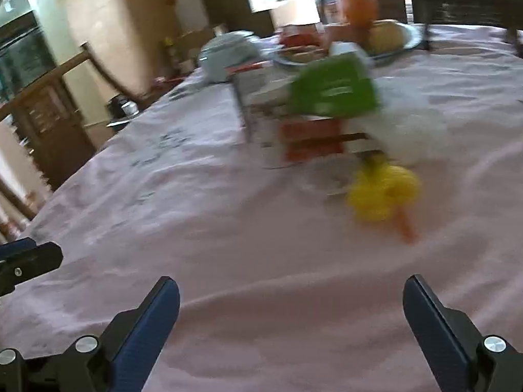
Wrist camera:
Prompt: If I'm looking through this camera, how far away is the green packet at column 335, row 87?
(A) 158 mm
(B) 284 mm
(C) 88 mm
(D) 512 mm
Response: B

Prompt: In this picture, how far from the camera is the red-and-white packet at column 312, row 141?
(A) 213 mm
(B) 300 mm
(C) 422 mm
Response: B

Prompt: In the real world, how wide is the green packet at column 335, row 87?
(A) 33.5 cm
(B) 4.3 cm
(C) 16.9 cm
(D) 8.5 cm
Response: D

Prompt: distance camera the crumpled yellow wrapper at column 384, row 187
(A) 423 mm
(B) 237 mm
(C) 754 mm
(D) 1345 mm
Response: B

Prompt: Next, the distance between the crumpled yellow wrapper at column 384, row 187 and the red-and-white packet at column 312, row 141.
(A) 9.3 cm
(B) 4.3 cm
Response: A

